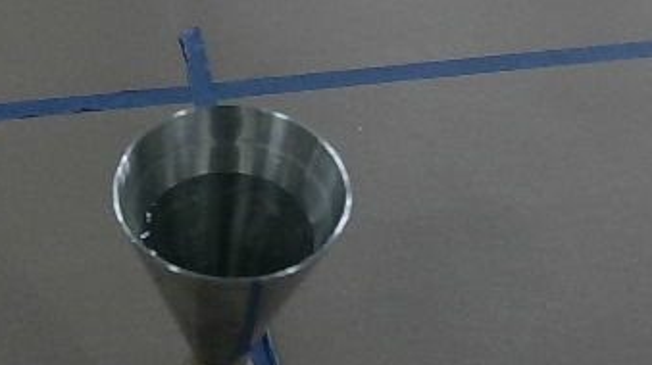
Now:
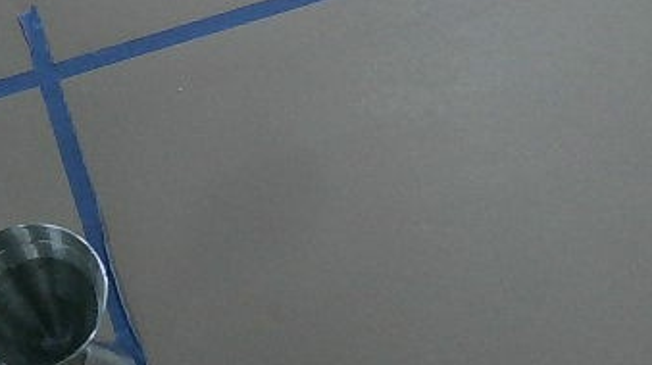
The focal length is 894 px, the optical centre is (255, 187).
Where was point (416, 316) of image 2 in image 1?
out of view
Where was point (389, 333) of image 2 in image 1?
out of view
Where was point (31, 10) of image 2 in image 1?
[194, 31]
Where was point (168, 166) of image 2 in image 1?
hidden
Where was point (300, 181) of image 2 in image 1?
[505, 245]
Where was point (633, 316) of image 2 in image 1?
out of view
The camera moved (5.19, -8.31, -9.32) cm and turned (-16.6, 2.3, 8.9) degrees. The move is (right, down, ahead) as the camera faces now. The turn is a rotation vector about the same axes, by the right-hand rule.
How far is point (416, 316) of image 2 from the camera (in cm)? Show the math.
In image 1: out of view, so can't triangulate
Depth ~ 38.5 cm
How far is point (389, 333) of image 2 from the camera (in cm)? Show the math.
In image 1: out of view, so can't triangulate
Depth ~ 38.2 cm
